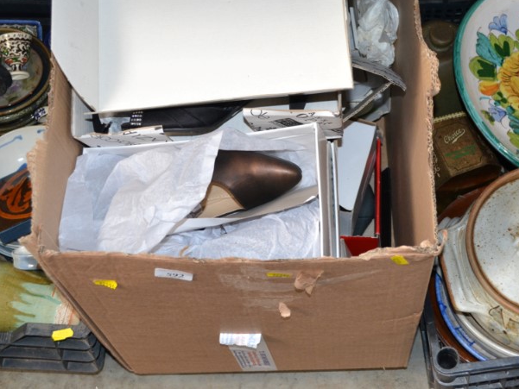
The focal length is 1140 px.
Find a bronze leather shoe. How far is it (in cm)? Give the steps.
Position in the image: (247, 181)
Edges: (201, 202), (296, 165)
Size in pixels = sqrt((296 - 201)^2 + (202 - 165)^2) = 102 px
True size: about 11.8 cm
Distance from the camera = focal length * true size / size in pixels = 1140 * 11.8 / 102 = 131.9 cm
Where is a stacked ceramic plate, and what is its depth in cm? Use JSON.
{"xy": [2, 188], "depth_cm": 151.2}
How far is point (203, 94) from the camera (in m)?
1.294
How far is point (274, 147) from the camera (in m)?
1.355
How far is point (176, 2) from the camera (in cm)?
134.5
